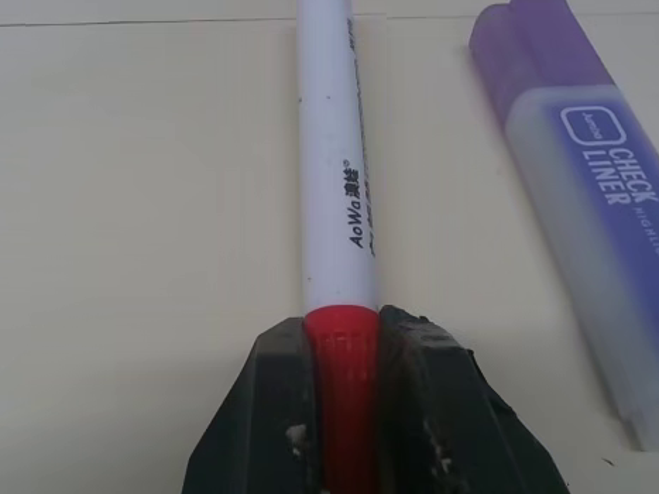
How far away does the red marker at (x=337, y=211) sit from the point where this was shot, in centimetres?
10.5 centimetres
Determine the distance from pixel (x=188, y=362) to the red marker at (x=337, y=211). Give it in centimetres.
4.1 centimetres
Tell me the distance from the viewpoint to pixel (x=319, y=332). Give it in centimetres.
9.1 centimetres
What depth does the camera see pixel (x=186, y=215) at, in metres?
0.131 metres
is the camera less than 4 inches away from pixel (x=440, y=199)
No
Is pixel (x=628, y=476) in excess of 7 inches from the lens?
No
